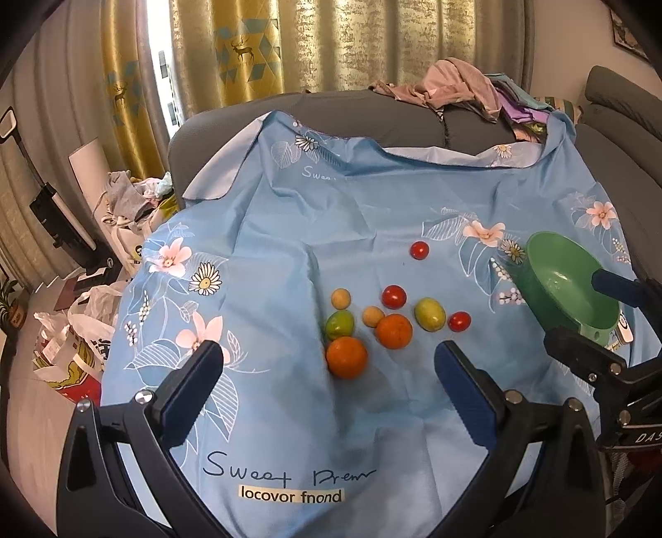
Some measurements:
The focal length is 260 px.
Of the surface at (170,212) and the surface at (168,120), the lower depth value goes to the surface at (170,212).
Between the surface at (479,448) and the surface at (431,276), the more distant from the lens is the surface at (431,276).
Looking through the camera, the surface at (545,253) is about 322 mm away.
